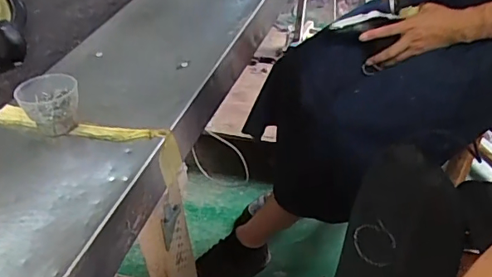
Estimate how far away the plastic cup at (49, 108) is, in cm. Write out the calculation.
Opposite edges: (13, 96), (78, 96)
Actual span ≈ 7.3 cm
Span in pixels = 78 - 13 = 65 px
Focal length ≈ 500 px
Depth = focal length × actual span / span in pixels = 500 × 7.3 / 65 = 56.2 cm
